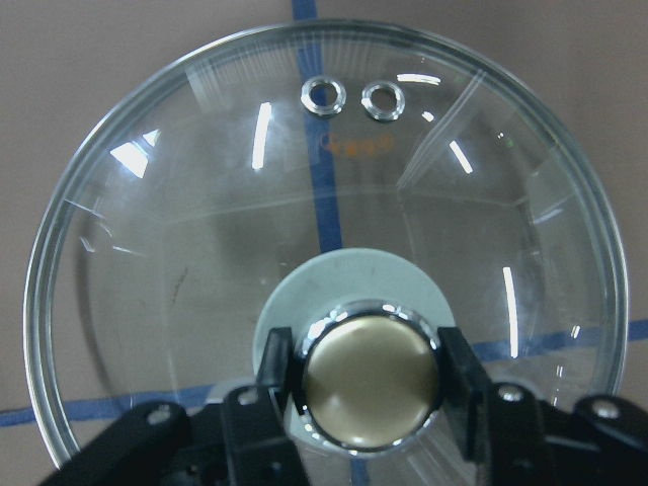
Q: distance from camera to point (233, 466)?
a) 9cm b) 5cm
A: a) 9cm
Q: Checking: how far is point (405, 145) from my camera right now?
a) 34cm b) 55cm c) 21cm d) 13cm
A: c) 21cm
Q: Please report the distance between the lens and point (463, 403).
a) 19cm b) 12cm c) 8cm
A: b) 12cm
